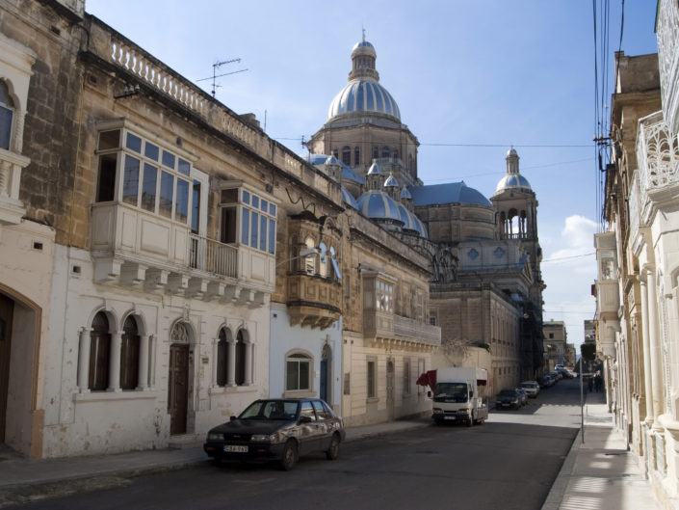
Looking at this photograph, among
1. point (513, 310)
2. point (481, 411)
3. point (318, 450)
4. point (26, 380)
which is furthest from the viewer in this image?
point (513, 310)

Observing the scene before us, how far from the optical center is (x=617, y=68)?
1441cm

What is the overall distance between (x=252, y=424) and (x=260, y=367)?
600 cm

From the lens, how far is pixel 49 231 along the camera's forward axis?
1187 centimetres

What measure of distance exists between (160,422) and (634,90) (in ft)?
41.7

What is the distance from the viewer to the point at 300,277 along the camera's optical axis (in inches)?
806

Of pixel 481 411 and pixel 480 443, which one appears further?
pixel 481 411

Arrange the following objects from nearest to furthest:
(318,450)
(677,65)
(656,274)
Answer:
(677,65) < (656,274) < (318,450)

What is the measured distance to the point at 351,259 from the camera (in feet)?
86.8

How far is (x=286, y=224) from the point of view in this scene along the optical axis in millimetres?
20828

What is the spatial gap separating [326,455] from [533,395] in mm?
41466

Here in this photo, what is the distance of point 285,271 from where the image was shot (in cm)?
2055

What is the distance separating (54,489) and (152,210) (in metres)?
6.24

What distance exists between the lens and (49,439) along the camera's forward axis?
37.8 ft

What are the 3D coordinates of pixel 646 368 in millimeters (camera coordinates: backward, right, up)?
(-11984, 5762, -2131)

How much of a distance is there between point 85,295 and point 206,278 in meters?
3.27

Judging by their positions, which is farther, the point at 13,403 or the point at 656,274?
the point at 13,403

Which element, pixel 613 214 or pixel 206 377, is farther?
pixel 613 214

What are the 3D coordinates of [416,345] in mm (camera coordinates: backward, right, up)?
(-33594, 4051, -4760)

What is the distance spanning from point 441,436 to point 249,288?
32.7ft

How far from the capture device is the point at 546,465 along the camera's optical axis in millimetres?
15281

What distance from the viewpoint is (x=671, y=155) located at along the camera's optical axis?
23.2ft

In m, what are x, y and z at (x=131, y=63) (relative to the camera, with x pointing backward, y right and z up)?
(-14.34, -4.67, 4.30)
